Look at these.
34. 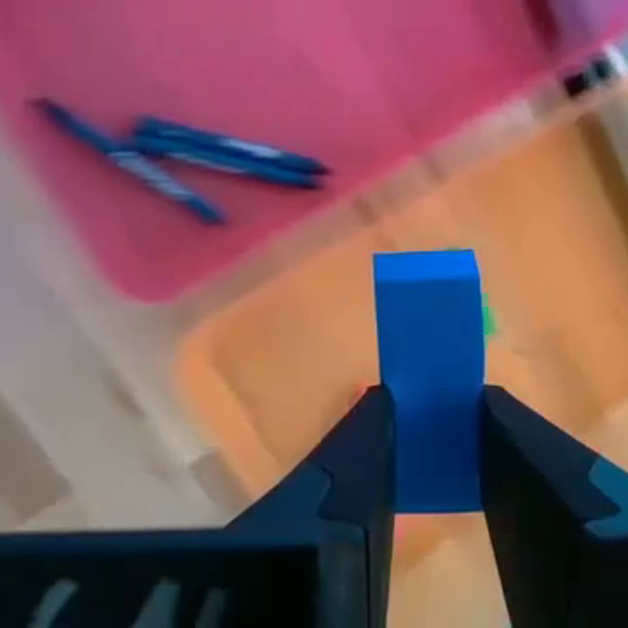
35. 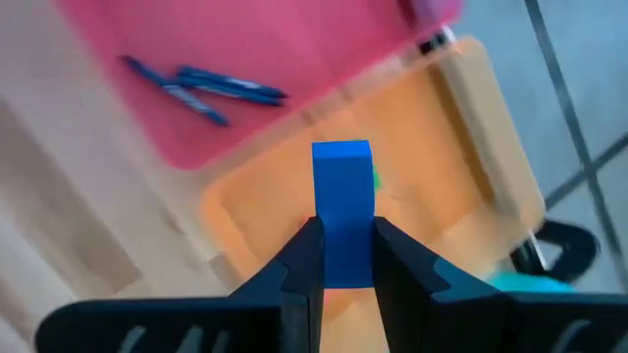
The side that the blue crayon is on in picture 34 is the left.
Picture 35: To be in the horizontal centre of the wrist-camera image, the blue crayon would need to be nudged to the right.
